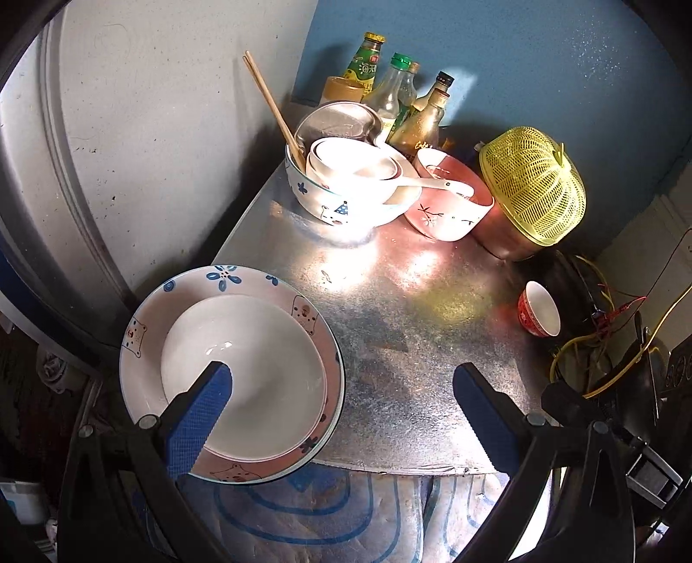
[request] Please report the distance between the lens and the white spoon at column 433, row 184. Measure in cm. Leave out the unit.
[reply] 32.7
[request] Camera-to-spot at column 379, row 341 range, in cm? Leave out the unit.
[reply] 30.1
[request] How distant is the metal pan at column 337, row 121 from the metal table at column 411, row 338, in cm? Leave out the unit.
[reply] 31.3
[request] How much greater is the camera distance to the metal pan at column 337, row 121 than to the spot at column 395, row 415, in cm? Leave out the unit.
[reply] 7.1
[request] what is distance between the pink bowl at column 450, row 204 and the spot at column 379, row 341
Measure in cm. Leave out the unit.
[reply] 22.0
